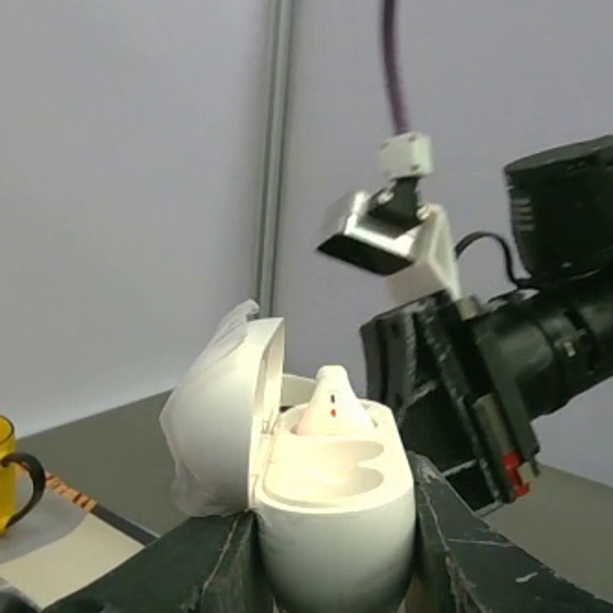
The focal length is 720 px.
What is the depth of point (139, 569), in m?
0.088
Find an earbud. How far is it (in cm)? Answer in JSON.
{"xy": [335, 410], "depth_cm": 12.4}
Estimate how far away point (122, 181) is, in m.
0.821
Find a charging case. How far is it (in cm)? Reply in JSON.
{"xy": [331, 497], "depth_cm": 10.0}
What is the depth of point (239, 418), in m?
0.100
